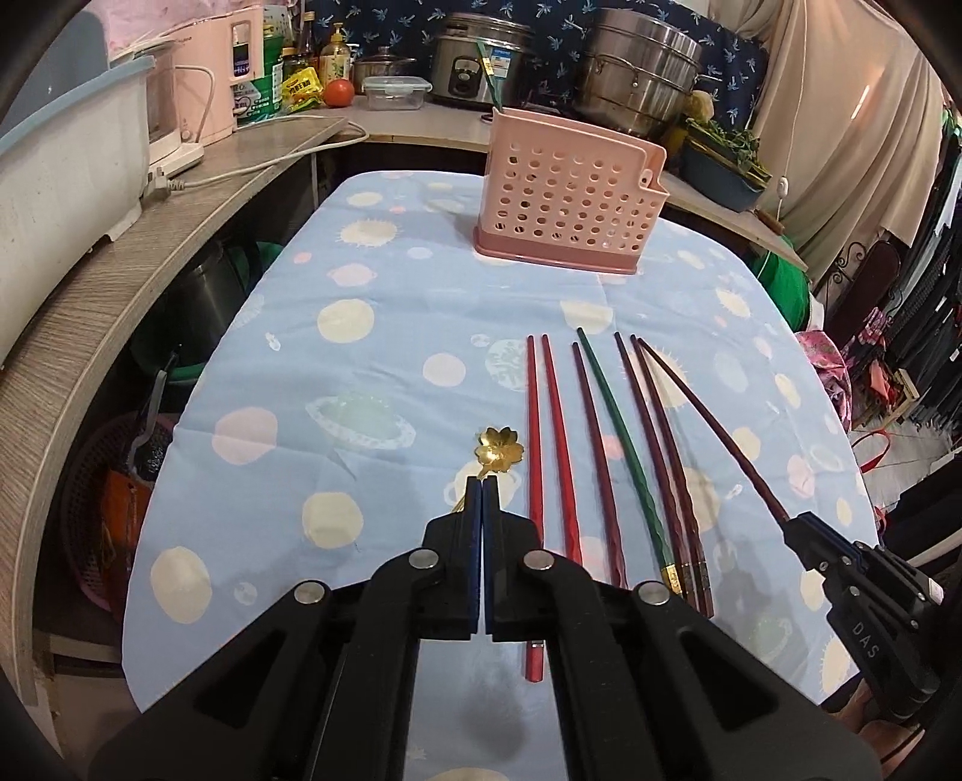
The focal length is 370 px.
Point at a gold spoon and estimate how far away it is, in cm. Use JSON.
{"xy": [499, 451], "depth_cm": 22.3}
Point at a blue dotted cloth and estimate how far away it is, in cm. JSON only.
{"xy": [332, 421], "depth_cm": 21.8}
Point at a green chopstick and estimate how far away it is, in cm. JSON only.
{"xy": [666, 560], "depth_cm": 19.0}
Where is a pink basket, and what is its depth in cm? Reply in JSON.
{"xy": [572, 193], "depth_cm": 30.0}
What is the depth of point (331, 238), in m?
0.341
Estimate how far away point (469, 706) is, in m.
0.133
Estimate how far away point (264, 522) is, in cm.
17.2
